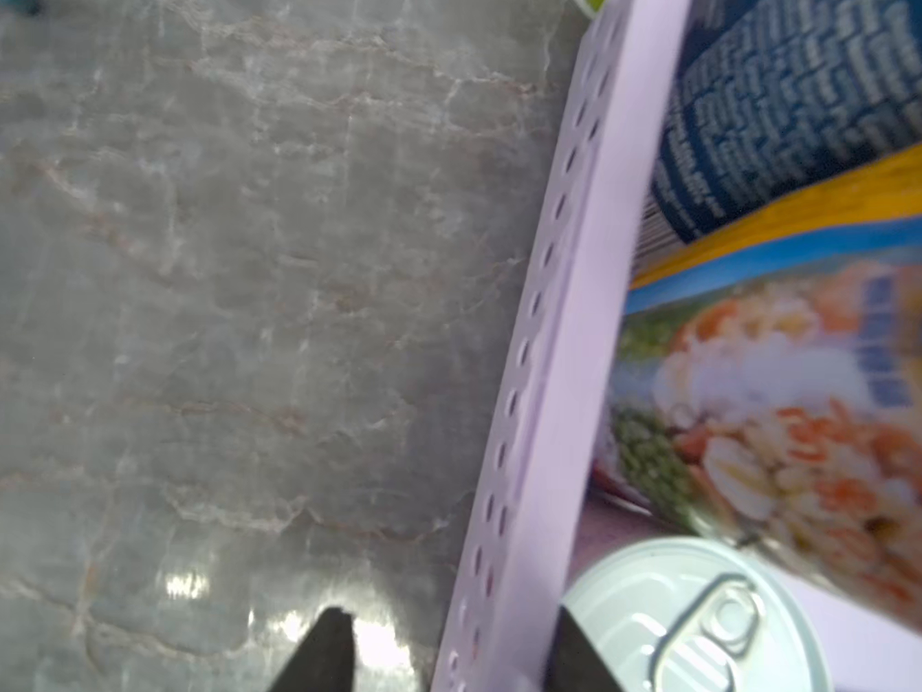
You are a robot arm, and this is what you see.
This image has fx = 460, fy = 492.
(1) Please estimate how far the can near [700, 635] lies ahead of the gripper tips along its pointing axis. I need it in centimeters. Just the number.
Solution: 1.1
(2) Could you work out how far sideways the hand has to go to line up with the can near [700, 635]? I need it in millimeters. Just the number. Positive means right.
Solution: 65
